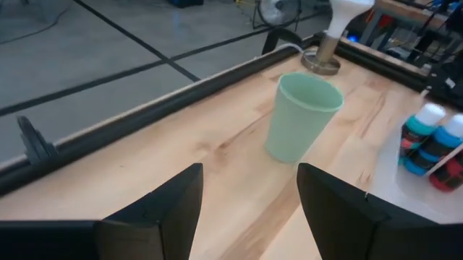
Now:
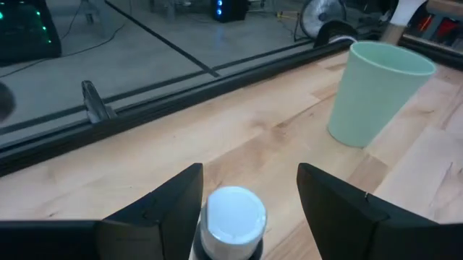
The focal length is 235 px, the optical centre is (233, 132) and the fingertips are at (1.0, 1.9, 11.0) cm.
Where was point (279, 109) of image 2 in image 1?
[223, 128]
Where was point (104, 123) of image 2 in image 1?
[45, 162]
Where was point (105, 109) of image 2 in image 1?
[45, 146]
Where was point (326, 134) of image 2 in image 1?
[264, 152]
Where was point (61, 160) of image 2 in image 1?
[3, 203]
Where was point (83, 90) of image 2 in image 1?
[19, 125]
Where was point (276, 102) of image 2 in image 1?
[221, 121]
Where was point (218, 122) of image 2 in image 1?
[164, 147]
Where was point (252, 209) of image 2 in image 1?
out of view
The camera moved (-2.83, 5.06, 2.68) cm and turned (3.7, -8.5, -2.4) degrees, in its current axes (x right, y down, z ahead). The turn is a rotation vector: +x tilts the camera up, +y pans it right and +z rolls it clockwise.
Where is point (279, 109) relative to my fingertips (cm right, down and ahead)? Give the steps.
Same point in image 1: (223, 128)
Lens distortion: small
Corrected for the turn = (223, 128) rotated by (-3.7, 8.5, 2.4) degrees = (258, 144)
Parallax in y = 144 - 109 = 35 px
Pixels from centre = 144 - 132 = 12 px
Depth = (focal length * move down - pixels from centre * move ahead) / parallax = (235 * 5.06 - 12 * 2.68) / 35 = (1189.1 - 32.16) / 35 = 1156.94 / 35 = 33.1 cm
Right of the camera = (x - centre x) * depth / focal length = (279 - 233) * 33.1 / 235 = 6.5 cm
Down from the camera = (y - centre y) * depth / focal length = (109 - 132) * 33.1 / 235 = -3.2 cm
Offset = (right, down, depth) - fingertips = (6.5, -3.2, 33.1) - (1.0, 1.9, 11.0) = (5.5, -5.1, 22.1) cm
Between the fingers? no
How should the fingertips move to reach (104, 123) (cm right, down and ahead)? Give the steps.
Same point in image 1: (45, 162)
Lens distortion: small
Corrected for the turn = (45, 162) rotated by (-3.7, 8.5, 2.4) degrees = (94, 167)
Parallax in y = 167 - 123 = 44 px
Pixels from centre = 167 - 132 = 35 px
Depth = (focal length * move down - pixels from centre * move ahead) / parallax = (235 * 5.06 - 35 * 2.68) / 44 = (1189.1 - 93.8) / 44 = 1095.3 / 44 = 24.9 cm
Right of the camera = (x - centre x) * depth / focal length = (104 - 233) * 24.9 / 235 = -13.7 cm
Down from the camera = (y - centre y) * depth / focal length = (123 - 132) * 24.9 / 235 = -1.0 cm
Offset = (right, down, depth) - fingertips = (-13.7, -1.0, 24.9) - (1.0, 1.9, 11.0) = (-14.7, -2.9, 13.9) cm
Between the fingers? no
